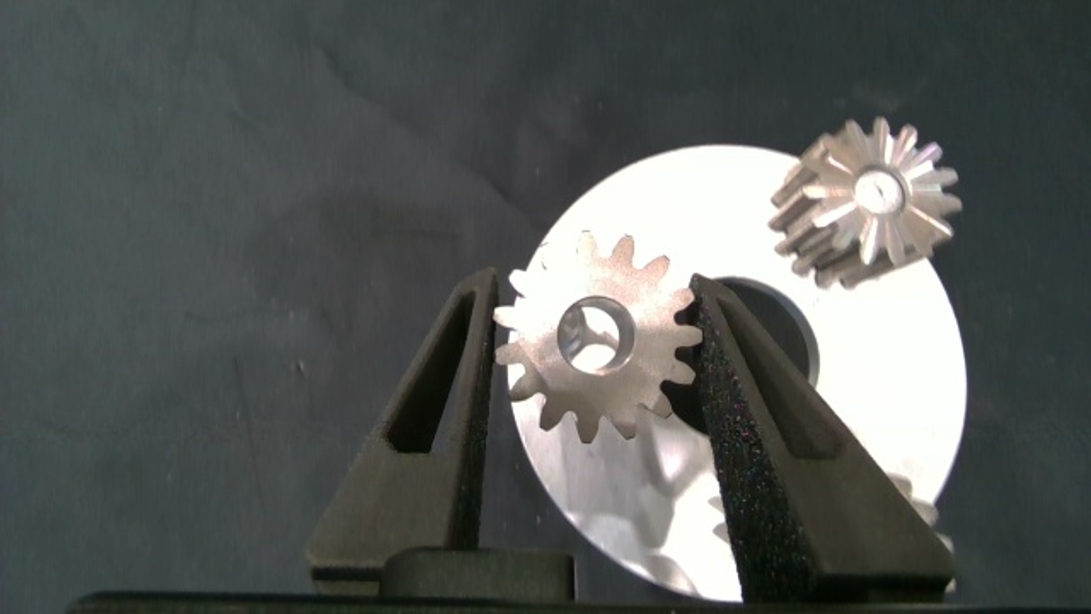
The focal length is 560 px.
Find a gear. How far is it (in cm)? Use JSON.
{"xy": [588, 282], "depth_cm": 10.6}
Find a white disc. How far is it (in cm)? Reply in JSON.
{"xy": [634, 492], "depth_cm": 16.4}
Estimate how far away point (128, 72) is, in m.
0.200
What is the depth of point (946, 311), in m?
0.171
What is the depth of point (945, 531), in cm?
16.7
